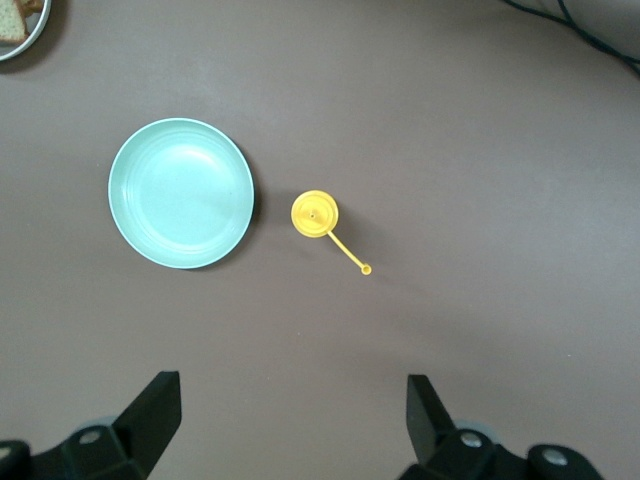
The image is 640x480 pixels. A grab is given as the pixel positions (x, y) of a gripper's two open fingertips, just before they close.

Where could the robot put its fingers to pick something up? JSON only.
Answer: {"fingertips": [[305, 244], [327, 181]]}

